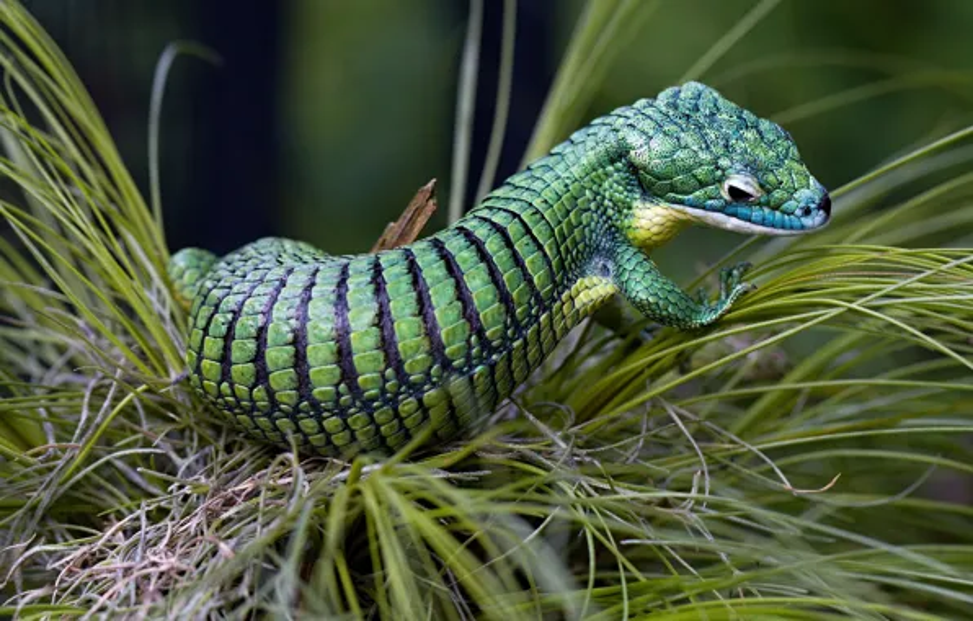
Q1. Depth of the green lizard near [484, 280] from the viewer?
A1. 0.184 meters

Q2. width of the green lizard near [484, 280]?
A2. 0.021 meters

